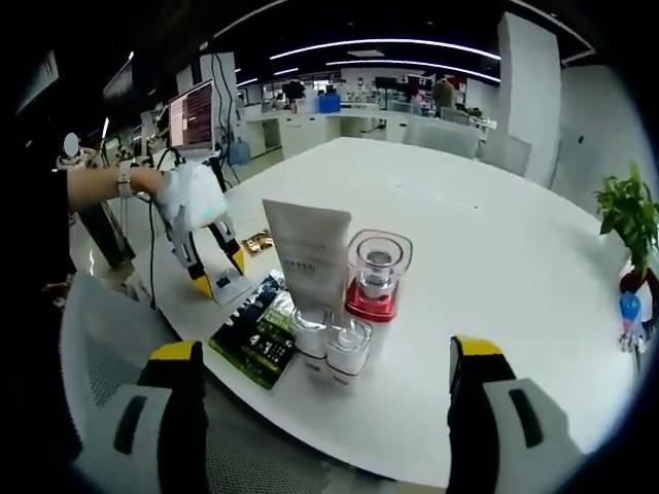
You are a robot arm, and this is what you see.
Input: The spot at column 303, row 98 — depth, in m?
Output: Somewhere near 2.431 metres.
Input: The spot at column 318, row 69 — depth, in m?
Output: Somewhere near 4.124 metres.
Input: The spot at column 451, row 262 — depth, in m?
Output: Somewhere near 0.330 metres.
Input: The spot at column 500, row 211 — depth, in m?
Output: Somewhere near 0.456 metres.
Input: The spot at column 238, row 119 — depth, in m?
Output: Somewhere near 2.993 metres.
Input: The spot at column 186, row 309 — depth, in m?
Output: Somewhere near 0.286 metres.
